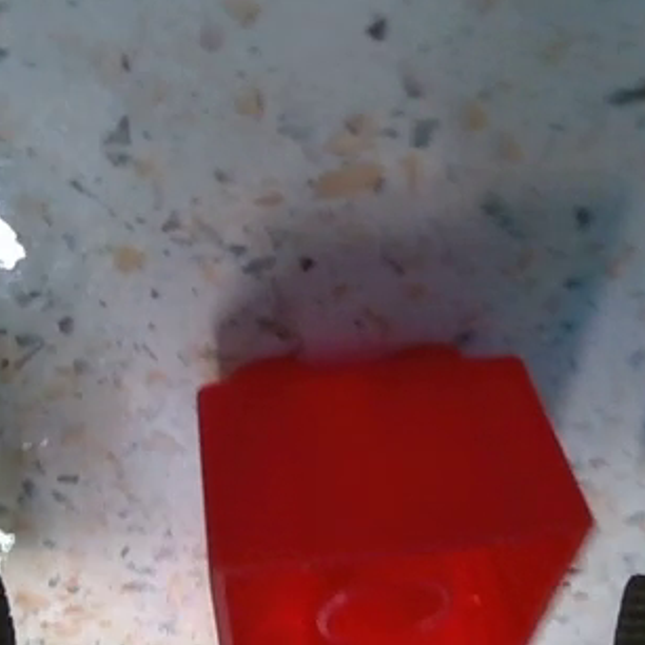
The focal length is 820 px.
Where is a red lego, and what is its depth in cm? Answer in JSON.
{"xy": [393, 500], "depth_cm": 6.7}
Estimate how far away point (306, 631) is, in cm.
7.8
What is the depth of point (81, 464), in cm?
8.9
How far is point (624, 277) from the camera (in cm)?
8.1
